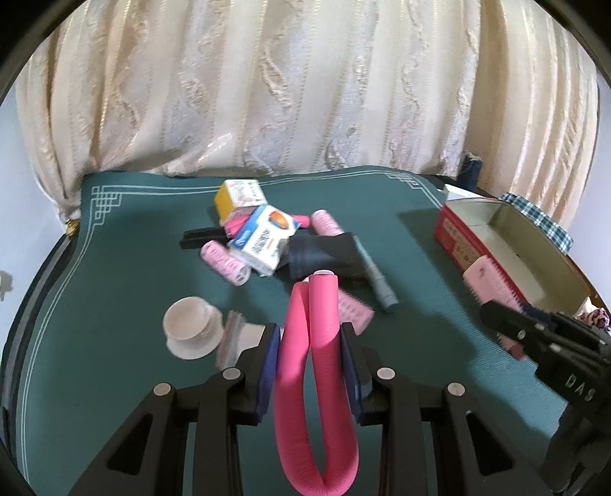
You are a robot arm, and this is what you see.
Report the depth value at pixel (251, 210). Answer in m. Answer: about 0.298 m
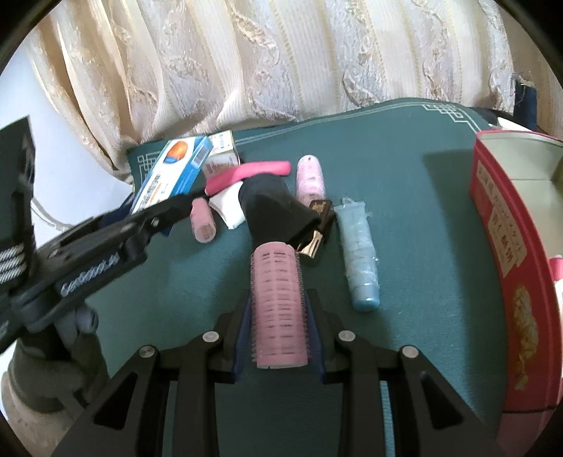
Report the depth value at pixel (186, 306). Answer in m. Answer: about 0.191 m
